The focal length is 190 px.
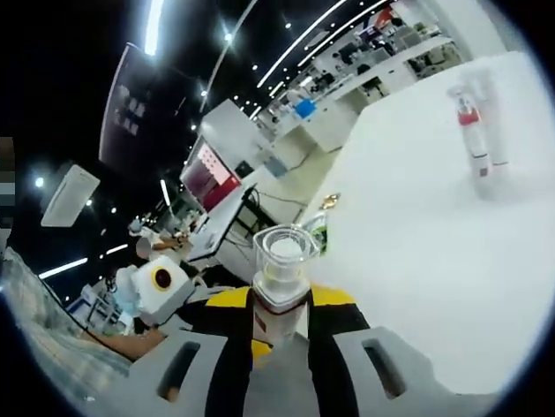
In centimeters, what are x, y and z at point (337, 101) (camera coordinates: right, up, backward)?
(86.7, 155.4, -229.2)

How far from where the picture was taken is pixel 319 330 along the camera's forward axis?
62mm

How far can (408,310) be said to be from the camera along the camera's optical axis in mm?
176

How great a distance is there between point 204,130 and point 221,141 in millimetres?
587

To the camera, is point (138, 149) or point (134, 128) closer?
point (134, 128)

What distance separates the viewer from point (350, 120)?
7.824 feet

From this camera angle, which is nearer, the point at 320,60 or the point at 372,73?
the point at 372,73

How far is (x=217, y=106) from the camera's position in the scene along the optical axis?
14.351 ft

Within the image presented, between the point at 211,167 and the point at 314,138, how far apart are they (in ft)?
8.859

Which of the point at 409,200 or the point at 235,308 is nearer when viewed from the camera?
the point at 235,308

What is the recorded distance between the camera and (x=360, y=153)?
0.599m

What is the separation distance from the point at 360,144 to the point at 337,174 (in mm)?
176

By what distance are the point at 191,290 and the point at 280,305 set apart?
0.169 m

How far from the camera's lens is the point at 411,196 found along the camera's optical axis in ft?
0.998

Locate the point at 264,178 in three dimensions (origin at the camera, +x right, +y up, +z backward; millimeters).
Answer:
(-153, 352, -2142)

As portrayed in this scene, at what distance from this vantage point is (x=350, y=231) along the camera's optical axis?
38.6 cm

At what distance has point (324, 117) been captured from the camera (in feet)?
8.293

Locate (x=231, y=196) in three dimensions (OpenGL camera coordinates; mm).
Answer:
(-156, 40, -624)

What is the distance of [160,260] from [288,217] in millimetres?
2122

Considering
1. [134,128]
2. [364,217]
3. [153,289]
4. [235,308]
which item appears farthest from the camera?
[134,128]

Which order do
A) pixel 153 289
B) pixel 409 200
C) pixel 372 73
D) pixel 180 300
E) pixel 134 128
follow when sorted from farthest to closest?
pixel 372 73, pixel 134 128, pixel 409 200, pixel 180 300, pixel 153 289

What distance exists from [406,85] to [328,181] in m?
1.948

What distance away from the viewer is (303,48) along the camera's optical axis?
405.6 centimetres
